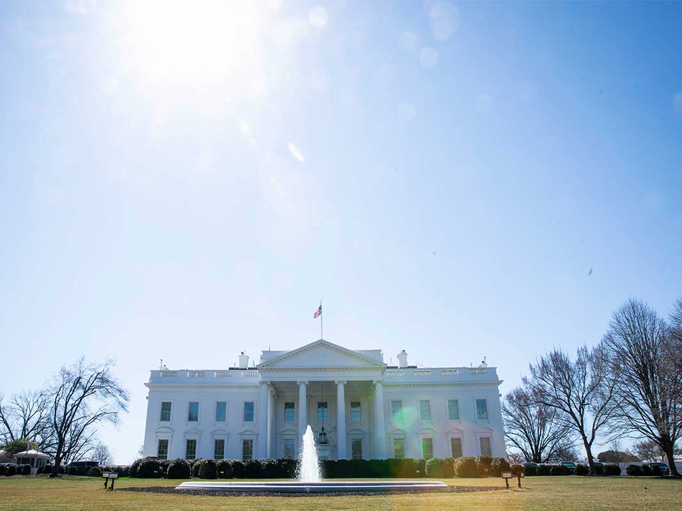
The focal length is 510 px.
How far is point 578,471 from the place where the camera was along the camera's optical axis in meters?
40.0

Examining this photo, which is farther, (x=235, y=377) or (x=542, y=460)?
(x=542, y=460)

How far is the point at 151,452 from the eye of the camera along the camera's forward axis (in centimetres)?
4396

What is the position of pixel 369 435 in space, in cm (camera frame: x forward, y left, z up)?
(4541, -246, -1597)

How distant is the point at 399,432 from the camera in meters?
44.7

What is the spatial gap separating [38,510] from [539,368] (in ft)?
154

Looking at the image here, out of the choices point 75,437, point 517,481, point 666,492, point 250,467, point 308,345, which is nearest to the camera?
point 666,492

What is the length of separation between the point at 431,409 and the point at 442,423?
1.49 m

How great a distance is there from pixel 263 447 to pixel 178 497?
24.9 metres

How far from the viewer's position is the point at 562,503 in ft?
48.1

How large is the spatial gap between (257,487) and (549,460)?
52.3 metres

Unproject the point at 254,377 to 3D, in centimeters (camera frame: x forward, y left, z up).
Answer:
(4667, 789, -1115)

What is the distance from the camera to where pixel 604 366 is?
41.1 meters

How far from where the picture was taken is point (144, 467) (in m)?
33.1

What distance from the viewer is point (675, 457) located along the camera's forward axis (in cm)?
7015

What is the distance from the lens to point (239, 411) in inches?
1796

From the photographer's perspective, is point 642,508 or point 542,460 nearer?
point 642,508

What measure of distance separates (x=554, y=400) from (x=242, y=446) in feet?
94.0

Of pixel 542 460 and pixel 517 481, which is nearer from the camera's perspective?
pixel 517 481

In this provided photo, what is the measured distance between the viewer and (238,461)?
35430 mm

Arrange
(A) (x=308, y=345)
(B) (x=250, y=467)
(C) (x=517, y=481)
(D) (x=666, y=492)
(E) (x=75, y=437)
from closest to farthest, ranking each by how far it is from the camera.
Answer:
(D) (x=666, y=492), (C) (x=517, y=481), (B) (x=250, y=467), (A) (x=308, y=345), (E) (x=75, y=437)

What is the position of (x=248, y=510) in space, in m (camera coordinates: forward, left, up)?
(12.51, 2.27, -6.26)

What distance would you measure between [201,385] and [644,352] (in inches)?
1400
